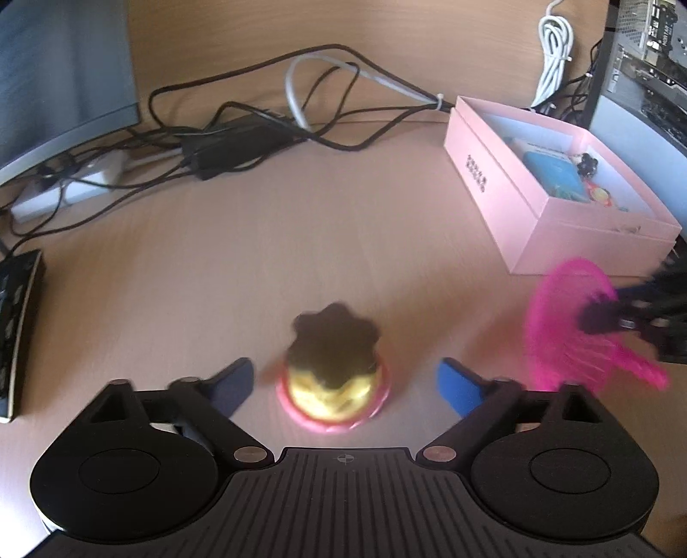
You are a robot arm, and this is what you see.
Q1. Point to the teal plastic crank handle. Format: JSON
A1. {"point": null}

Q2. Estimate the camera's range to the open pink box at (537, 206). [cm] Roughly is fine. Format: JSON
A2. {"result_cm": 17}

Q3. In terms of depth, which comes first from the camera: the yellow toy pudding or the spot at pixel (414, 443)? Format: JSON
A3. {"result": "yellow toy pudding"}

